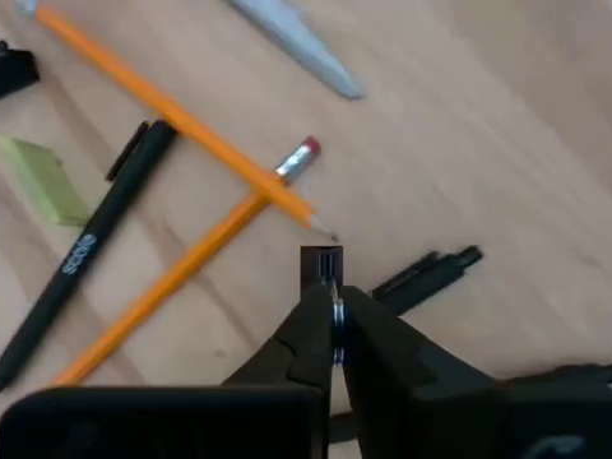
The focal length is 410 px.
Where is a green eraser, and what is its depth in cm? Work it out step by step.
Position in the image: (33, 163)
Endpoints: (20, 140), (72, 225)
Size in the image = √((72 − 20)² + (225 − 140)²) = 100 px
Physical size ≈ 4.3 cm
Distance from the camera = focal length × physical size ÷ size in the image = 410 × 4.3 ÷ 100 = 17.6 cm
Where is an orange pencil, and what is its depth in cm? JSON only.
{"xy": [267, 184], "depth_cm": 16.1}
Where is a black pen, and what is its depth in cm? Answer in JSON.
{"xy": [144, 152], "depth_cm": 16.9}
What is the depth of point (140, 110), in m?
0.179
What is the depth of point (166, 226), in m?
0.173
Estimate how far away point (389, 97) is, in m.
0.164
